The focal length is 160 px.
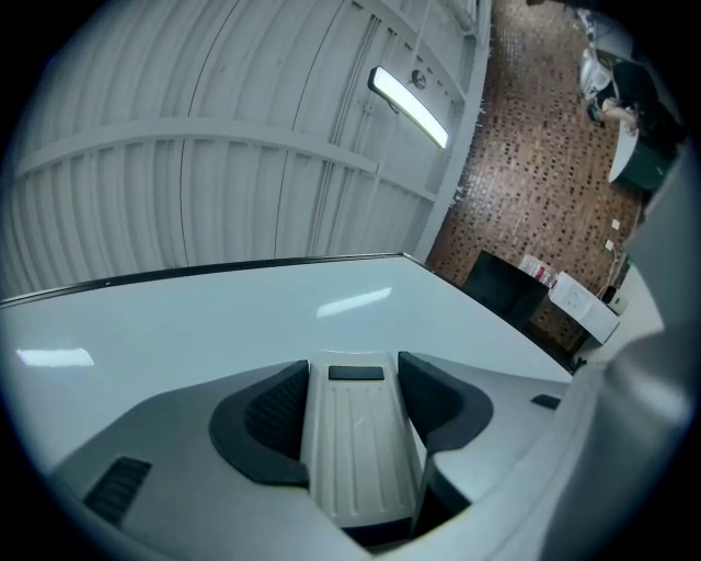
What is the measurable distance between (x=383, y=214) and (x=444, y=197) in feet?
3.352

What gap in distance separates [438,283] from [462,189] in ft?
7.743

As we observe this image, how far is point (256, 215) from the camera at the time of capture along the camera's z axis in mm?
1108

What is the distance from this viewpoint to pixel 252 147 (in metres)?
0.835

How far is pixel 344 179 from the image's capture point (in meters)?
1.378

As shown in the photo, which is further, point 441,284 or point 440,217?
point 440,217

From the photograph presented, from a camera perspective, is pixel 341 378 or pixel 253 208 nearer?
pixel 341 378

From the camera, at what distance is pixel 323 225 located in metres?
1.513

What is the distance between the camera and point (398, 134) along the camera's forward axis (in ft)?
4.407

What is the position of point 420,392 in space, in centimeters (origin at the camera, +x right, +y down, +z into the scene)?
(3.4, 5.5, 6.7)

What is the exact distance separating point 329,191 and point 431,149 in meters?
1.529

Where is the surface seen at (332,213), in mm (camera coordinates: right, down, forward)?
(-173, -628, 1496)

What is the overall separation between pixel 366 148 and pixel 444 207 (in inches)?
56.30

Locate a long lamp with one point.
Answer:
(408, 107)

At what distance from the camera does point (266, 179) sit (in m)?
1.012

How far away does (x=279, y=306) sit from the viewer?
0.486 feet

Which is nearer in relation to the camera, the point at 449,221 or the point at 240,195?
the point at 240,195

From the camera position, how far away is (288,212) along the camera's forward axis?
1247 mm
